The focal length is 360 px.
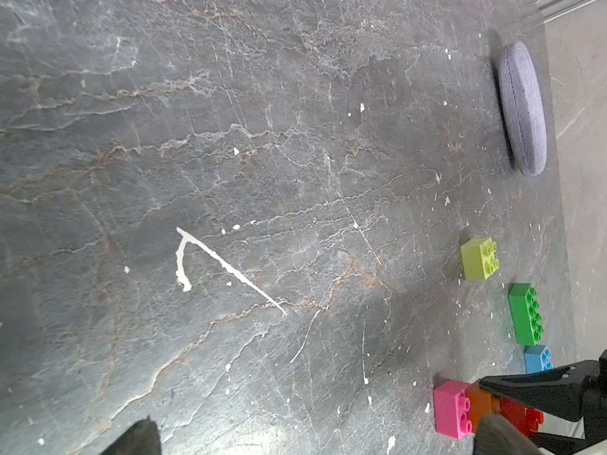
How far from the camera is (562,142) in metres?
0.71

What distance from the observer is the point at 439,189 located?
318mm

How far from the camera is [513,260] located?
445 millimetres

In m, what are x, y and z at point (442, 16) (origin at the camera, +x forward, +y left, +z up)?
(0.356, -0.138, 0.196)

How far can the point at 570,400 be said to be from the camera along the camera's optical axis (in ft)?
0.72

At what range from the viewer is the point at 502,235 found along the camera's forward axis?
0.42 m

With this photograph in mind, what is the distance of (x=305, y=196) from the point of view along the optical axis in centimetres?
20.3

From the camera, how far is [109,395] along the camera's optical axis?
0.13 metres

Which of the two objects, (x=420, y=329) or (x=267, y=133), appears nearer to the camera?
(x=267, y=133)

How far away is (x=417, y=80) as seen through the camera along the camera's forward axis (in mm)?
308

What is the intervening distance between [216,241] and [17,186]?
71 mm

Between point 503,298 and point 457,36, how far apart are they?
27.8 centimetres

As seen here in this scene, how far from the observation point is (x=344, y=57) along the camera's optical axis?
0.789 ft

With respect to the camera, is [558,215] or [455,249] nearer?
[455,249]

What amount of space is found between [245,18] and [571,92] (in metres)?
0.78

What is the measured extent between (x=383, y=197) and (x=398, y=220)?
24 millimetres

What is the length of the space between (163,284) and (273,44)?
132 mm

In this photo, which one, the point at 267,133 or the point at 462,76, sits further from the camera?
the point at 462,76

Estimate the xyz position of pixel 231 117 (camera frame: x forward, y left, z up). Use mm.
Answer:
(175, 34, 49)

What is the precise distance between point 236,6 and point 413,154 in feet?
0.56

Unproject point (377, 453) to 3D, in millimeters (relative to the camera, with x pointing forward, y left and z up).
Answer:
(226, -49, -138)

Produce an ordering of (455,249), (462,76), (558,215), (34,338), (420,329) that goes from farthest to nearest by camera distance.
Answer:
1. (558,215)
2. (462,76)
3. (455,249)
4. (420,329)
5. (34,338)

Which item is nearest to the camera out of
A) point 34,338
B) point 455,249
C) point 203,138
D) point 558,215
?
point 34,338
